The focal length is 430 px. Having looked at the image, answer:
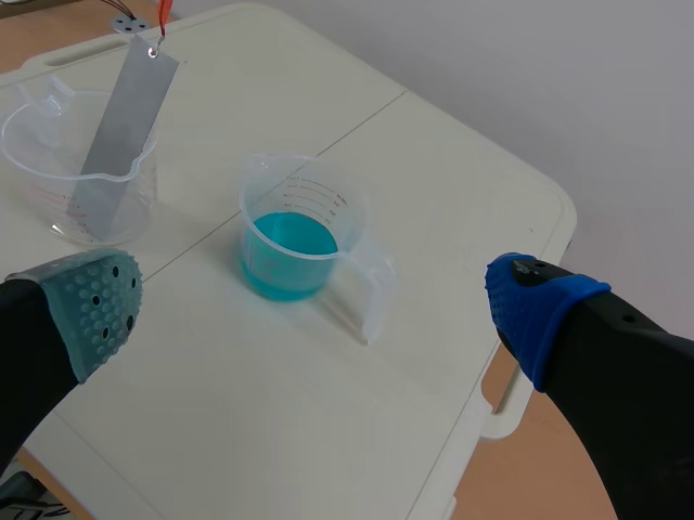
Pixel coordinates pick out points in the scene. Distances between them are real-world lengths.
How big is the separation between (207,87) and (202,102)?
2.8 cm

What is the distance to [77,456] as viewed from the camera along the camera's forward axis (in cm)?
25.3

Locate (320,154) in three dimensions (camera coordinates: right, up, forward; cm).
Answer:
(-3.6, 11.2, 46.3)

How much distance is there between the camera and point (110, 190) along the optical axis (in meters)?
0.272

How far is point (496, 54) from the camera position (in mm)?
611

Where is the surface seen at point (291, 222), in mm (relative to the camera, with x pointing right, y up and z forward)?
(-52, 29, 359)

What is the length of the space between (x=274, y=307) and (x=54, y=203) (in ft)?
0.559

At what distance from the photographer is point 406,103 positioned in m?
0.563

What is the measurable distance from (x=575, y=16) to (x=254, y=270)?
52.3 cm

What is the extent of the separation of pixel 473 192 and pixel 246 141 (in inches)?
10.20

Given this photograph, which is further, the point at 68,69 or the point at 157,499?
the point at 68,69

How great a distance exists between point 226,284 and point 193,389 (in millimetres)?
87

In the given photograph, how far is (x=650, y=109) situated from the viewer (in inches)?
21.57

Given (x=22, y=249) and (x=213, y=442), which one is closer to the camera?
(x=213, y=442)

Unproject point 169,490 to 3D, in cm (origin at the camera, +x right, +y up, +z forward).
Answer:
(-11.2, -14.2, 25.5)

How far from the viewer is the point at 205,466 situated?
0.876 feet

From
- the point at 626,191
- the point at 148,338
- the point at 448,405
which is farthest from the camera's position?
the point at 626,191

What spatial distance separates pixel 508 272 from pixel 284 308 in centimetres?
26.1

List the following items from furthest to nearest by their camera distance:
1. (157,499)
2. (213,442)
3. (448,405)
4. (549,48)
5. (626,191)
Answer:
(626,191)
(549,48)
(448,405)
(213,442)
(157,499)

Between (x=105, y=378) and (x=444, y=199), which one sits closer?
(x=105, y=378)

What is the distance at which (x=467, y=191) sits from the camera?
49.0 cm

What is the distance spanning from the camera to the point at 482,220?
1.533 ft

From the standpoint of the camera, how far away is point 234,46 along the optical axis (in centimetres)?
53.6
